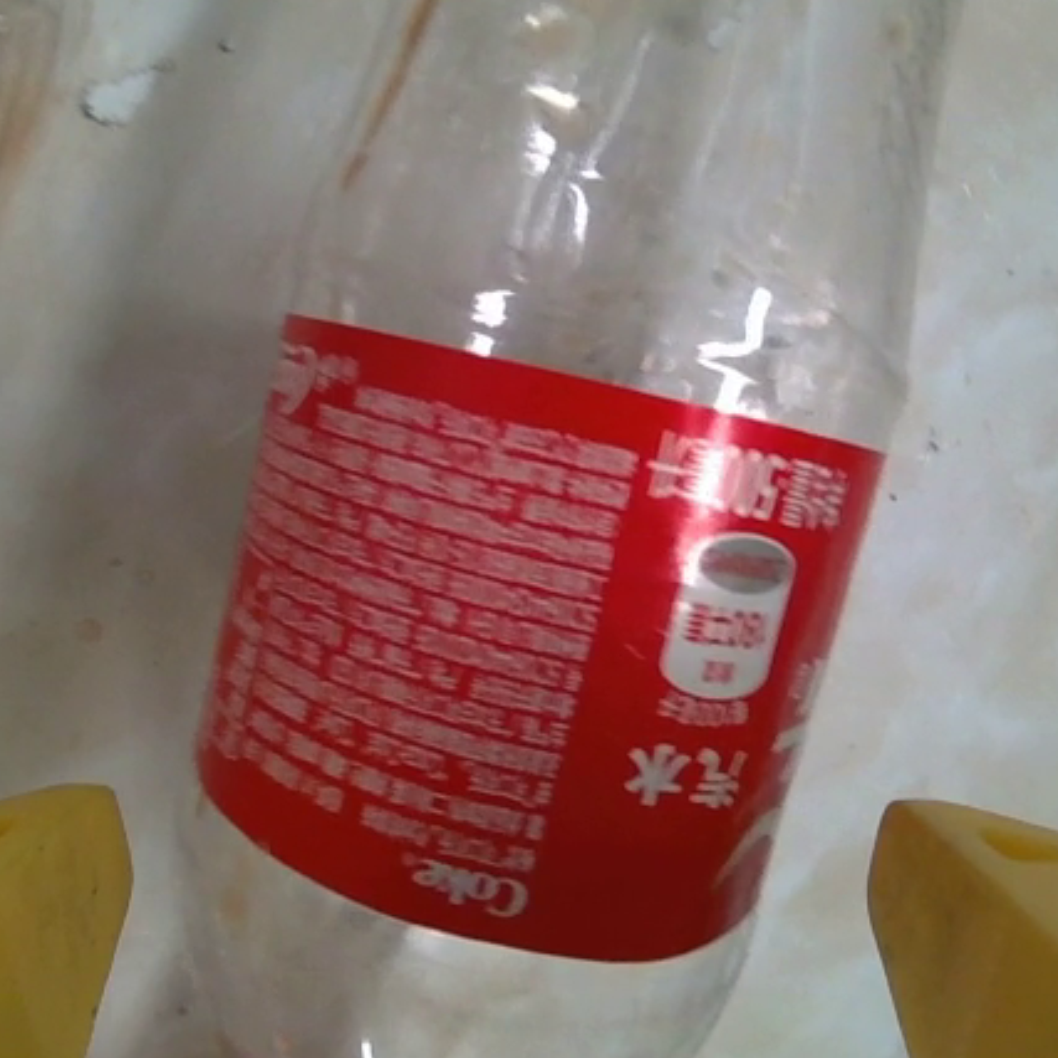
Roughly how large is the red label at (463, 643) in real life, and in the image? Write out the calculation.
Real span ≈ 5.2 cm
Edges: (233, 590), (800, 721)
Span in the image = √((800 − 233)² + (721 − 590)²) = 582 px
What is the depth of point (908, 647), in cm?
15.1
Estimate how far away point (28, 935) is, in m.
0.08
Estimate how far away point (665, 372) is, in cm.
7.3
